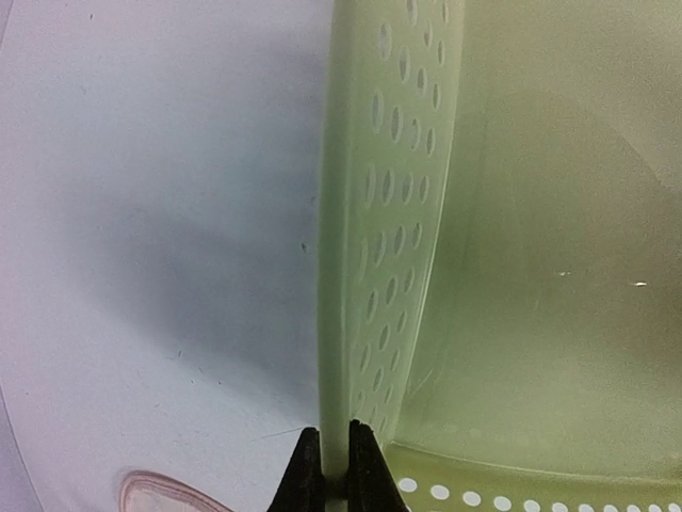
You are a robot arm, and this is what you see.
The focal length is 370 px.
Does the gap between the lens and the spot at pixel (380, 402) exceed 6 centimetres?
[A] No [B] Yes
B
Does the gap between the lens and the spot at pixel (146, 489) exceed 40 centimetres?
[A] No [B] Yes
A
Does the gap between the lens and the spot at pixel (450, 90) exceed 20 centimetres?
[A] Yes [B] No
B
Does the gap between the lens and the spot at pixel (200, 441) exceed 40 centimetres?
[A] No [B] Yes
A
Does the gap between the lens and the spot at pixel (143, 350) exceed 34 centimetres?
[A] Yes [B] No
B
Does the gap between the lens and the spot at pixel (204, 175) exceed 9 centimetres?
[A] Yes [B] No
A
